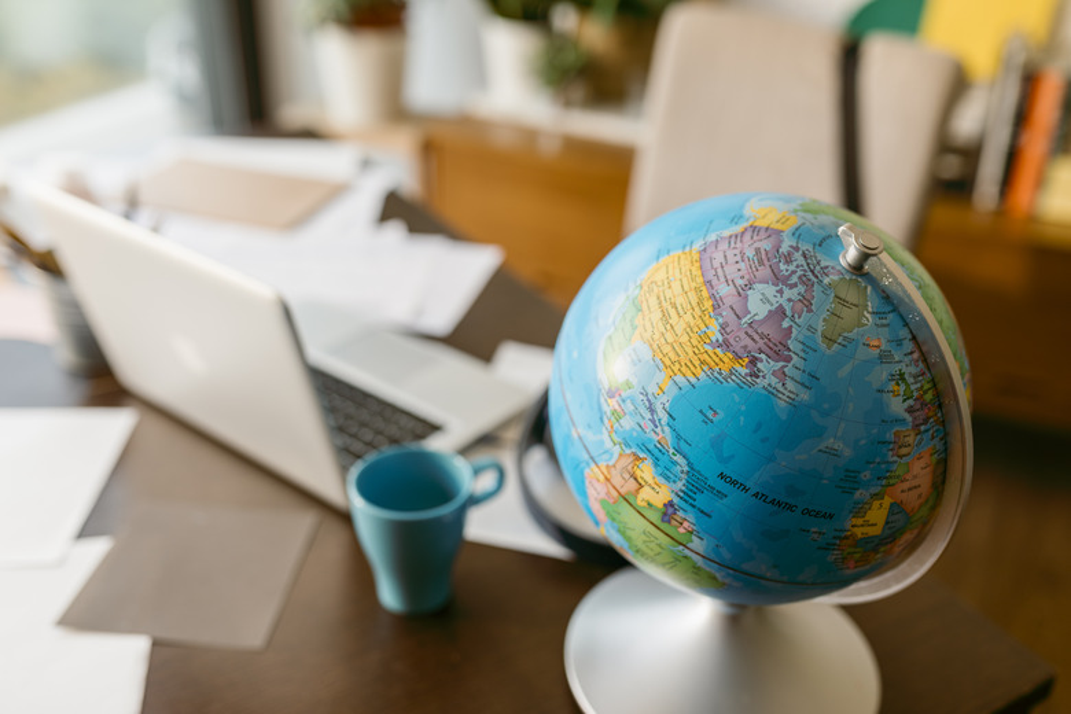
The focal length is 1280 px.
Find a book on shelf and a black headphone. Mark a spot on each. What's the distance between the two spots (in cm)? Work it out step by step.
Book on shelf: at (1001, 124), depth ≈ 161.8 cm
Black headphone: at (556, 492), depth ≈ 84.1 cm
Gap across the image ≈ 69.0 cm
Depth gap = 161.8 - 84.1 = 77.7 cm
Total distance = sqrt(gap across the image^2 + depth gap^2) = sqrt(69.0^2 + 77.7^2) = 103.9 cm
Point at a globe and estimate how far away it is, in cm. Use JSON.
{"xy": [766, 404], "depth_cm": 62.1}
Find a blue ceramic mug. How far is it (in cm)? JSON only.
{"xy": [415, 519], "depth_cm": 71.9}
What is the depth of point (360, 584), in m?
0.779
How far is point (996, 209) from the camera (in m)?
1.638
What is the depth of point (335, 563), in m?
0.791
